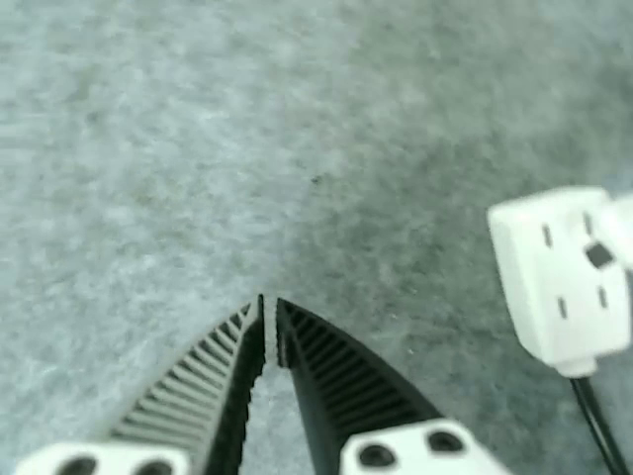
Need depth of the spot at <473, 45> from the camera. [cm] A rough figure will do. Use a full sentence.
From the viewpoint of this photo, the spot at <473, 45> is 16 centimetres away.

Need depth of the spot at <363, 323> from the camera. [cm] A rough figure will do. Use a full sentence.
From the viewpoint of this photo, the spot at <363, 323> is 15 centimetres away.

Need depth of the spot at <159, 444> from the camera. [cm] A rough figure will do. Use a full sentence.
From the viewpoint of this photo, the spot at <159, 444> is 7 centimetres away.

Need depth of the spot at <492, 58> from the camera. [cm] A rough figure will do. Use a full sentence.
From the viewpoint of this photo, the spot at <492, 58> is 16 centimetres away.

Need depth of the spot at <393, 237> from the camera. [cm] A rough figure will do. Use a full sentence.
From the viewpoint of this photo, the spot at <393, 237> is 15 centimetres away.

Need depth of the spot at <544, 124> from the camera. [cm] A rough figure will do. Use a full sentence.
From the viewpoint of this photo, the spot at <544, 124> is 15 centimetres away.

camera to the spot at <156, 350> distance pls
[cm] A rough figure will do. Use a full sentence.
The camera sees the spot at <156, 350> at a depth of 16 centimetres.

